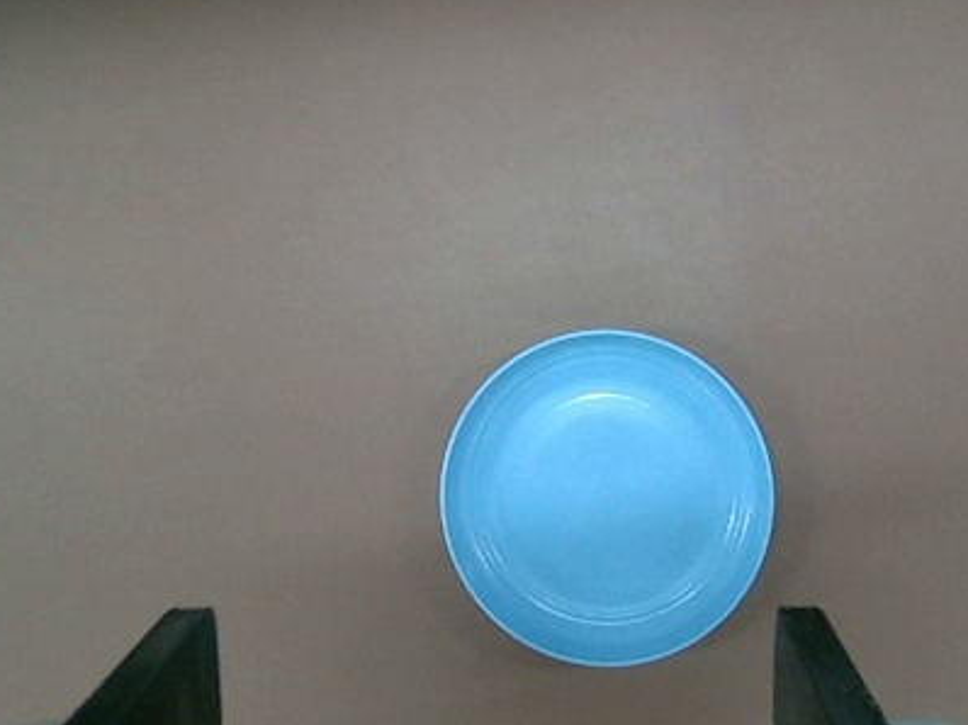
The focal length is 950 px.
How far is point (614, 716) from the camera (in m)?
0.573
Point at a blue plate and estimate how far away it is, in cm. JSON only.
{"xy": [609, 478], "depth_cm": 57.7}
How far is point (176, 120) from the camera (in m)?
0.614
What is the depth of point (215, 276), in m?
0.606
